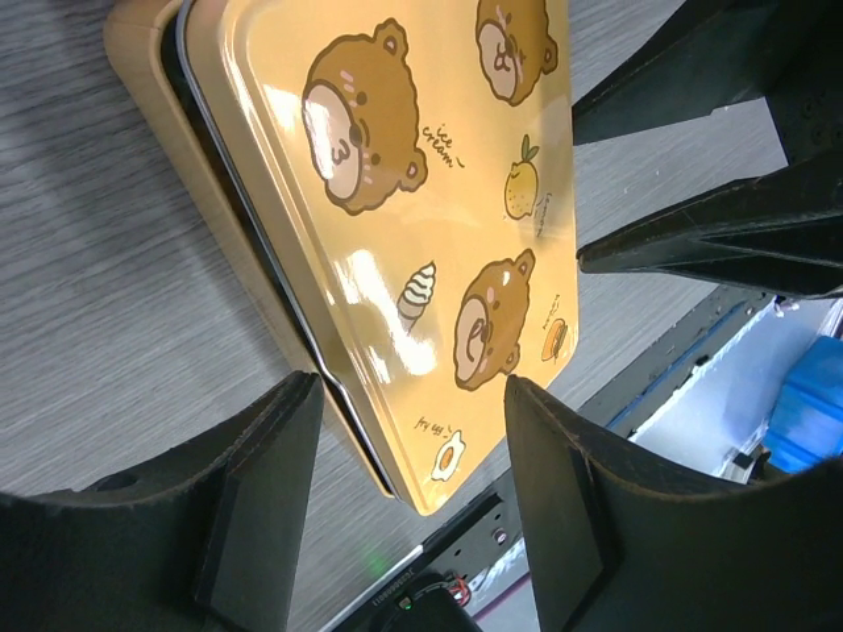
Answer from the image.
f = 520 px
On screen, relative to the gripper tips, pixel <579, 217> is higher.
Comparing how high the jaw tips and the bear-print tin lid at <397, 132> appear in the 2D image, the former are lower.
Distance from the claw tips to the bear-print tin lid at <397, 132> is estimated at 0.068 m.
